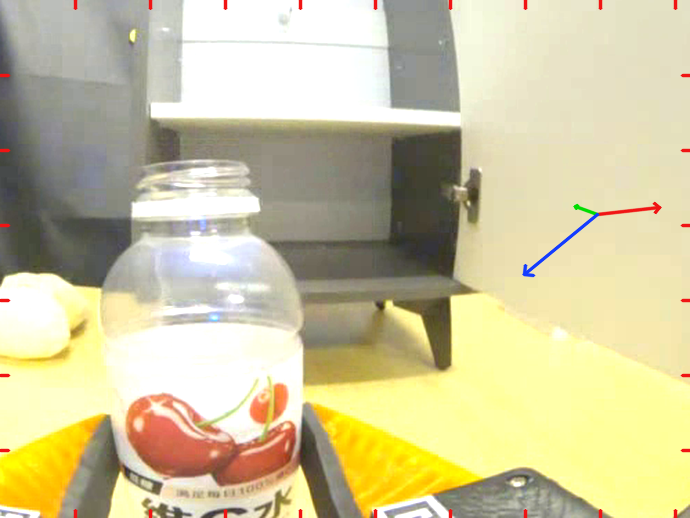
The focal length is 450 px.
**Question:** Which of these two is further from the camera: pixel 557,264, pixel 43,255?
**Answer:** pixel 43,255

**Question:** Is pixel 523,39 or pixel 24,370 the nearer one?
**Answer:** pixel 523,39

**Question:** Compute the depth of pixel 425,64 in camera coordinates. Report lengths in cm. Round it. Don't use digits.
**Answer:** fifty-seven centimetres

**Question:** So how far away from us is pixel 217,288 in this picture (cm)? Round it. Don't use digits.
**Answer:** twelve centimetres

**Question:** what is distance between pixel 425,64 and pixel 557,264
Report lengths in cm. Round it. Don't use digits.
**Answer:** thirty-eight centimetres

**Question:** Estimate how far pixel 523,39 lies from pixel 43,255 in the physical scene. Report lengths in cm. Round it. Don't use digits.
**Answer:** one hundred seven centimetres

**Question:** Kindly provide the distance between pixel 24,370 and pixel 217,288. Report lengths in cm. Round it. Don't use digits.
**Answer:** fifty centimetres

